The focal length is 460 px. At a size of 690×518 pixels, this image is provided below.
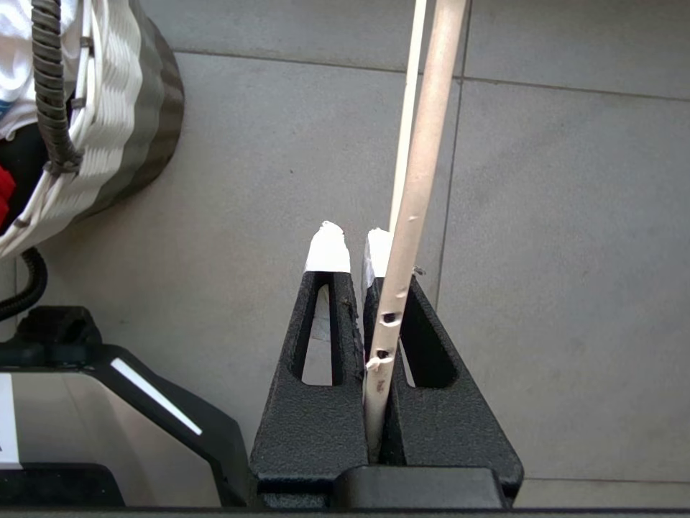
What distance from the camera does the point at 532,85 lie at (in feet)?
2.18

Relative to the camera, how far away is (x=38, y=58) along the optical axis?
218 millimetres

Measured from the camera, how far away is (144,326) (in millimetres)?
658

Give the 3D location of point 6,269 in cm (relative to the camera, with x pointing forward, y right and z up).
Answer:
(61.3, -46.7, -1.4)

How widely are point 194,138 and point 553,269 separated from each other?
55.6cm

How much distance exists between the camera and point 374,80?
0.64 meters

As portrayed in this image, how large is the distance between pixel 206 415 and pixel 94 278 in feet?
0.85

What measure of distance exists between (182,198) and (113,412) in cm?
31.2

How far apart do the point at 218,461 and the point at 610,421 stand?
644mm

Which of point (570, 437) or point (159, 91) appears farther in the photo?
point (570, 437)

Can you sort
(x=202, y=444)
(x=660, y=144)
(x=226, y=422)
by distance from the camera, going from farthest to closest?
(x=660, y=144), (x=226, y=422), (x=202, y=444)

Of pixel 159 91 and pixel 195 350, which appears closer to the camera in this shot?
pixel 159 91

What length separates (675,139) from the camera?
2.329ft

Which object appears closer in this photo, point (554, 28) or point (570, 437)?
point (554, 28)

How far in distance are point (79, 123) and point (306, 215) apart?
39.6 centimetres

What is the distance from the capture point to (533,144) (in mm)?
682

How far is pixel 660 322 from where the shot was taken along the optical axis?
2.506 feet

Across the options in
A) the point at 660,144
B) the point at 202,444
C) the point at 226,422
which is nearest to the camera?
the point at 202,444

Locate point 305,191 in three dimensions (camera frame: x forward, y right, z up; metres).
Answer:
(0.655, -0.057, 0.094)

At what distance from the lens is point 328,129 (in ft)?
2.11

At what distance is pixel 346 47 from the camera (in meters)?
0.62

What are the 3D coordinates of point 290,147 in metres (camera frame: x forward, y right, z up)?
(0.641, -0.077, 0.153)

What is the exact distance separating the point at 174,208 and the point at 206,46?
8.62 inches
